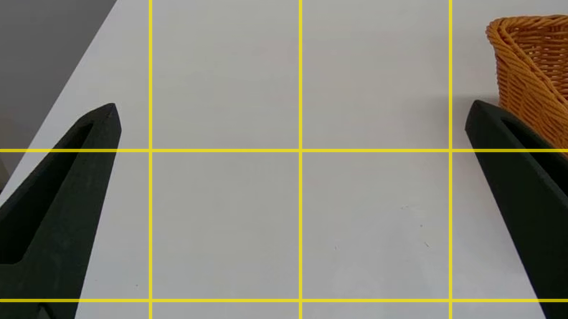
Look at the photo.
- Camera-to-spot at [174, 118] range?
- 41.7 centimetres
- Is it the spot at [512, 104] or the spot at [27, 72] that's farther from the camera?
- the spot at [27, 72]
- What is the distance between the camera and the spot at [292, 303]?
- 30.1 centimetres
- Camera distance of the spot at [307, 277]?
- 31.5 centimetres
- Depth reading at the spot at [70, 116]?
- 40.8 centimetres
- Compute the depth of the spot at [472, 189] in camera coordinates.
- 38.3 centimetres
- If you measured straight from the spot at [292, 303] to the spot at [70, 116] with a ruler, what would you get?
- 26.1 centimetres
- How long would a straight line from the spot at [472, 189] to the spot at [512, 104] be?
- 8.3 centimetres
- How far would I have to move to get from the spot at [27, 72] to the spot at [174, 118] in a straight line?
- 59.1 centimetres
